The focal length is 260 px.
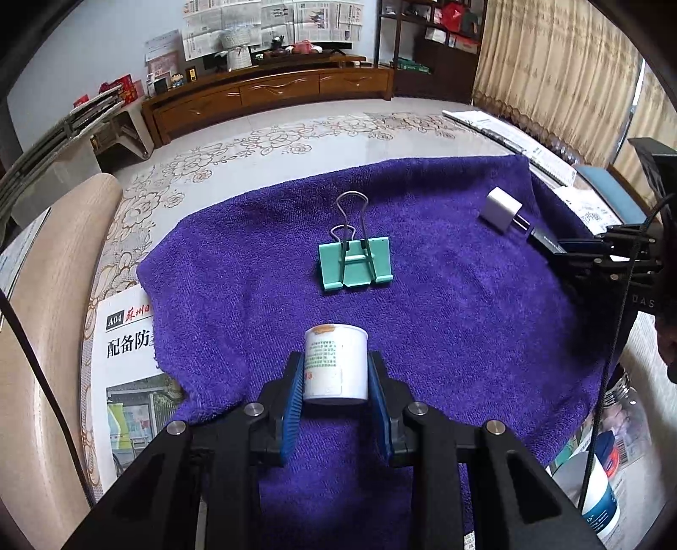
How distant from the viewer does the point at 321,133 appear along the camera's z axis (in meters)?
0.29

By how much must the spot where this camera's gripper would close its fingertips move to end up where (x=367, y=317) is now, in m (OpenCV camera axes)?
(0.019, -0.022, 0.012)

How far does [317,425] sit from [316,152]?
0.26 m

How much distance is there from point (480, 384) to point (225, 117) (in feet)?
6.43

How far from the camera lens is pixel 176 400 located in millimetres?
119

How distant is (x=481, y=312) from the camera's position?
144mm

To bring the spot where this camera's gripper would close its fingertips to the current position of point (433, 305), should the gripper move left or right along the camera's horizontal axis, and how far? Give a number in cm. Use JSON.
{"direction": "right", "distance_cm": 5.9}

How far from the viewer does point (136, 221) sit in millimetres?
207

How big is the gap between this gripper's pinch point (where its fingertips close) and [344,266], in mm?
53

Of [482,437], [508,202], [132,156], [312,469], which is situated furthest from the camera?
[132,156]

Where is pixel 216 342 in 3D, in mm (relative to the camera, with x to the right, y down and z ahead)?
(-54, 22, 109)

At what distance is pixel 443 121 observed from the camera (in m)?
0.35

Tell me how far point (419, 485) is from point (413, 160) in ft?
0.68

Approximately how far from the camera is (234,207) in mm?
151

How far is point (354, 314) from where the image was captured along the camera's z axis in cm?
14.4

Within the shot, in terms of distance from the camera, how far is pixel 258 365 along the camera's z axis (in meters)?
0.13

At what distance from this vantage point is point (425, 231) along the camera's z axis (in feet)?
0.59

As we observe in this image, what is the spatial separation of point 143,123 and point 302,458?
6.554ft

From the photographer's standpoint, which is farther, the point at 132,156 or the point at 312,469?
the point at 132,156

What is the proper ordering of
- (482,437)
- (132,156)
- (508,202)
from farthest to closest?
(132,156), (508,202), (482,437)

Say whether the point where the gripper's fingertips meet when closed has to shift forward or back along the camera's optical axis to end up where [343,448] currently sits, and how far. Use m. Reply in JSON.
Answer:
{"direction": "back", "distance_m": 0.025}

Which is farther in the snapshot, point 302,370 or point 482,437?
point 302,370

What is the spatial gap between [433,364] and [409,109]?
2061mm

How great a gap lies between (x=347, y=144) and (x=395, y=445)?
0.30 meters

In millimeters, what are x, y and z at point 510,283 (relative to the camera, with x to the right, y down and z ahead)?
(127, -8, 156)

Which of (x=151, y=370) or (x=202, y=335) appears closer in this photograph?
(x=202, y=335)

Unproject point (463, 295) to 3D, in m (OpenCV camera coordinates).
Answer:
(0.081, 0.000, 0.151)
